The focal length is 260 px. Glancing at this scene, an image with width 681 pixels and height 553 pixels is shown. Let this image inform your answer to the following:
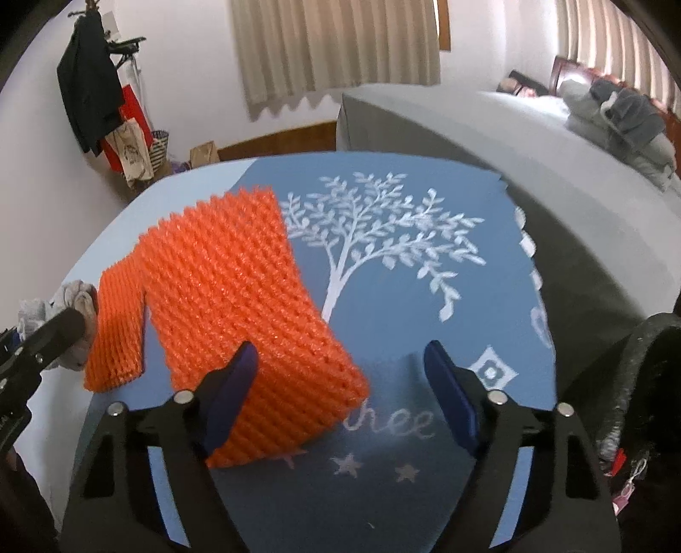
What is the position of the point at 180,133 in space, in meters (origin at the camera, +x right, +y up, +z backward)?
(-1.249, 1.121, -1.494)

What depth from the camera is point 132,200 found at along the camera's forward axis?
47.19 inches

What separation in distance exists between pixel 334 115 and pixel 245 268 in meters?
2.07

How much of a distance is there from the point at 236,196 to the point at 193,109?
2036 millimetres

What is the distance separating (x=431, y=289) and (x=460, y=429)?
4.06 inches

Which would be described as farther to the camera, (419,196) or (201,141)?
(201,141)

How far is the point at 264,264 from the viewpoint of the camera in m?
0.13

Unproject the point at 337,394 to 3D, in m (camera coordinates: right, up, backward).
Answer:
(-0.002, -0.050, -0.105)

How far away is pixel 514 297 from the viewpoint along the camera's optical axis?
14.7 cm

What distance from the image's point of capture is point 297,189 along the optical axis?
26.3 cm

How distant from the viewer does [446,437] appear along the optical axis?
99 mm

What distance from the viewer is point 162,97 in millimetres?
1216

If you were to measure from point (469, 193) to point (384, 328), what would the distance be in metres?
0.18

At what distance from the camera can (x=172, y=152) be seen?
5.149 ft

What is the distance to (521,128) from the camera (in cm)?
60.6

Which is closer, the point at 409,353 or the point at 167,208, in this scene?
the point at 409,353

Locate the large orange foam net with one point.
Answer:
[243, 306]
